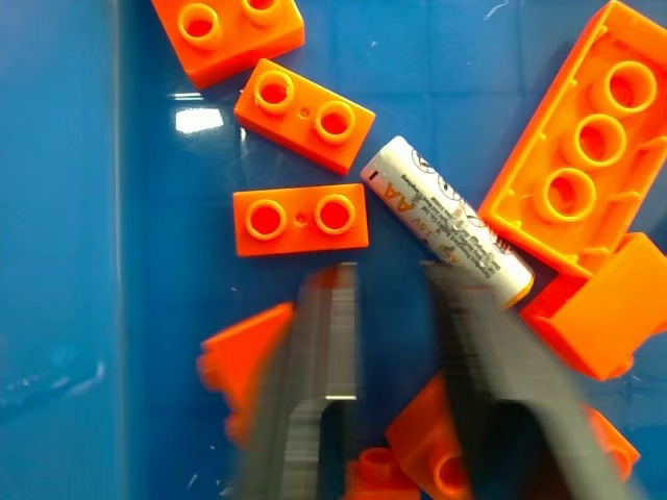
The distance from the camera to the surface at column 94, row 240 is 101 mm.
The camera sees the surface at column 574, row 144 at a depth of 103 mm.
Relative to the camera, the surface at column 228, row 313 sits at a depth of 109 mm.
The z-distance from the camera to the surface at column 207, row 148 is 111 mm.
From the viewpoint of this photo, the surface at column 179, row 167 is 110 mm away.
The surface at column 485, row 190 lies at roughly 113 mm from the camera.
